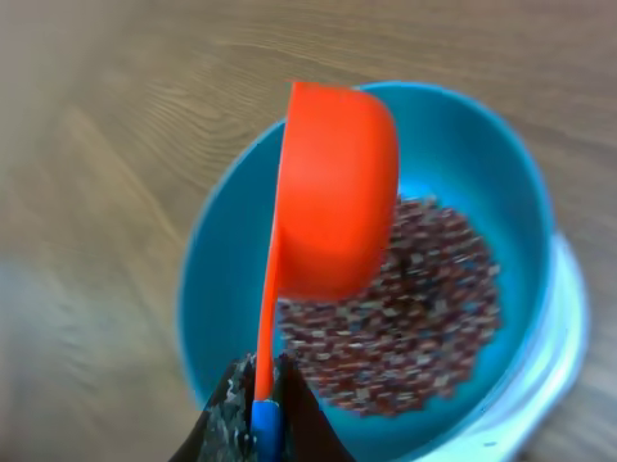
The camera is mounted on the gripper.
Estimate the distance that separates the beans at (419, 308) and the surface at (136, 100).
552 mm
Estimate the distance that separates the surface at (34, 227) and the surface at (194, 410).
476 mm
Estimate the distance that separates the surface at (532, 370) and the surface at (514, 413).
23 mm
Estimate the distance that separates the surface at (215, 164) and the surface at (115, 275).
162 mm
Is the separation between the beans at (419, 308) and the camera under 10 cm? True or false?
false
